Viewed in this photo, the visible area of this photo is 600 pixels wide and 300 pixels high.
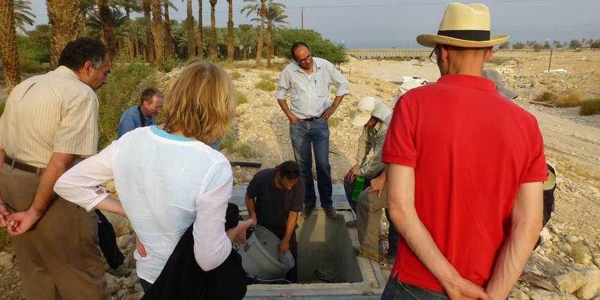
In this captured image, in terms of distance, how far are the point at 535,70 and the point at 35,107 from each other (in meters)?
55.0

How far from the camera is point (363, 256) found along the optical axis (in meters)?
3.75

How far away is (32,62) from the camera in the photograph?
25.6 m

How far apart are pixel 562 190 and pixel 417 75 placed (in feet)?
141

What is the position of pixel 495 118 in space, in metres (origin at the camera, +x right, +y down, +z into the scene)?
(0.66, -0.11, 1.32)

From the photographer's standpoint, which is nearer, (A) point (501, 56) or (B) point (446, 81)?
(B) point (446, 81)

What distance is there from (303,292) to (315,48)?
33183 millimetres

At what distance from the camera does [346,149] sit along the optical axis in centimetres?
824

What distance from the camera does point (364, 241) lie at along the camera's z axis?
3.71 m

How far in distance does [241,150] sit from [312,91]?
9.37 ft

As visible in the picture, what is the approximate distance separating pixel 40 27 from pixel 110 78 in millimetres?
33784

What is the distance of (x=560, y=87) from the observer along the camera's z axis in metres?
30.1

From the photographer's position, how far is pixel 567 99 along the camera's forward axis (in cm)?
2219

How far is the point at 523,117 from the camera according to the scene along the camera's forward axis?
1.33 m

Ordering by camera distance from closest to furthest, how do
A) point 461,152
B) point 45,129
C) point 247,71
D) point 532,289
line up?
point 461,152 → point 45,129 → point 532,289 → point 247,71

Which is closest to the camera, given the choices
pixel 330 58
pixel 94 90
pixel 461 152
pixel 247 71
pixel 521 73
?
pixel 461 152

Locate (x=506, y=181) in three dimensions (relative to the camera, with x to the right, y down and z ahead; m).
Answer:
(0.72, 0.11, 1.35)

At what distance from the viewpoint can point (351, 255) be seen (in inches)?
164

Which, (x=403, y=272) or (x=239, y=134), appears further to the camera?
(x=239, y=134)

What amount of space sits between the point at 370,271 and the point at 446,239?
2.21 m

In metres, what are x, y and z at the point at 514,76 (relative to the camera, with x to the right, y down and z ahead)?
(22.30, -7.59, 40.44)

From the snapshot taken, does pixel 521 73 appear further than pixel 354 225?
Yes

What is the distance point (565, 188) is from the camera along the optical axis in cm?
672
